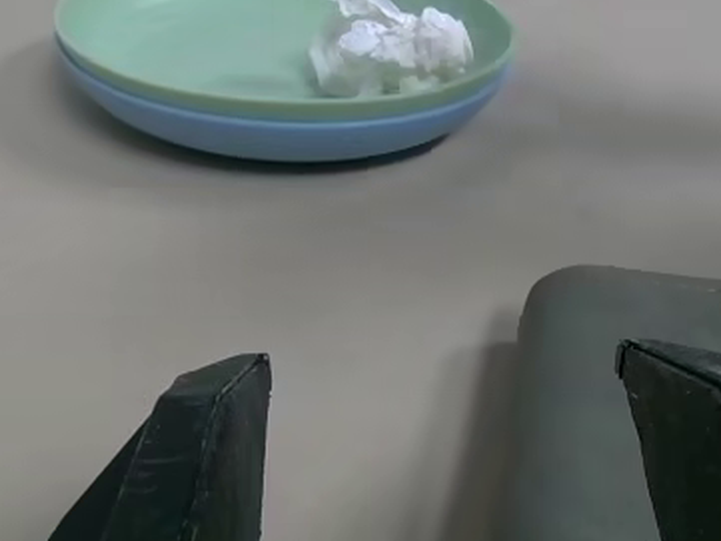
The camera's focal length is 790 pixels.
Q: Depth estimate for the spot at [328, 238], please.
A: 10.0 inches
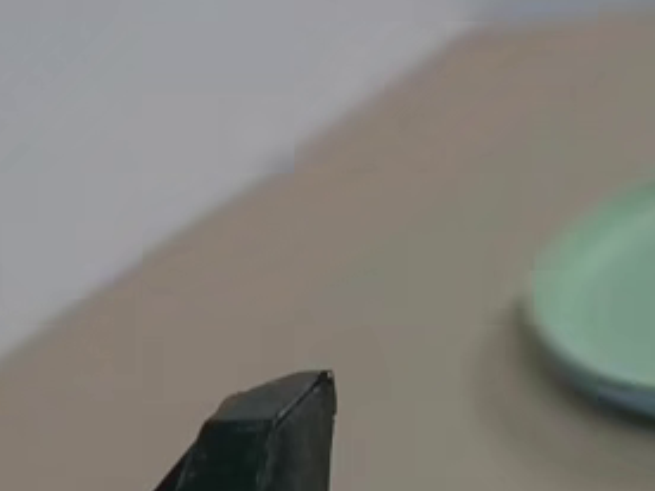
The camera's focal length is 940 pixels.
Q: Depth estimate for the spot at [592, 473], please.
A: 13.6 inches
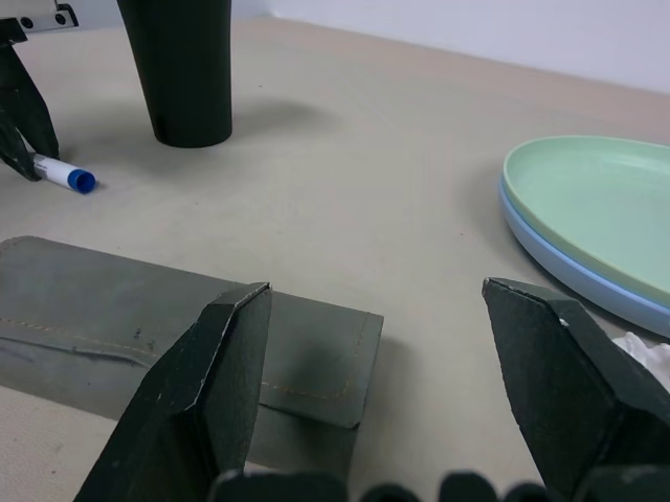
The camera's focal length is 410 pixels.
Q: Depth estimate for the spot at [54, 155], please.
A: 10.4 inches
